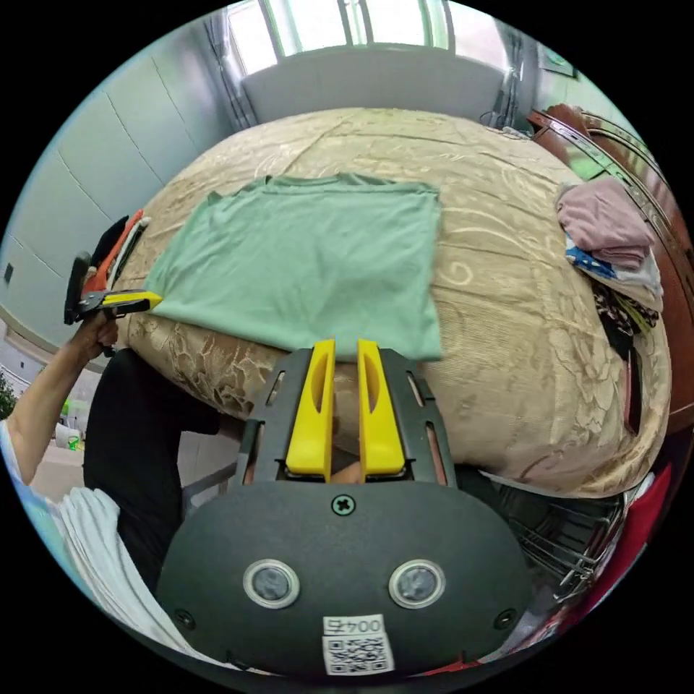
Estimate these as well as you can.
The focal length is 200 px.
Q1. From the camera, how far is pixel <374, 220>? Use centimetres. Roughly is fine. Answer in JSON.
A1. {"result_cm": 30}

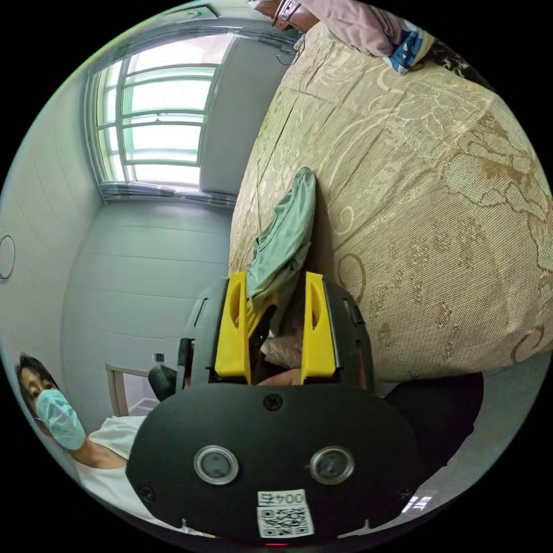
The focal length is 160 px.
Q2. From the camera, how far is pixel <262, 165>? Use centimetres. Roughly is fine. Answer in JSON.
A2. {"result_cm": 84}

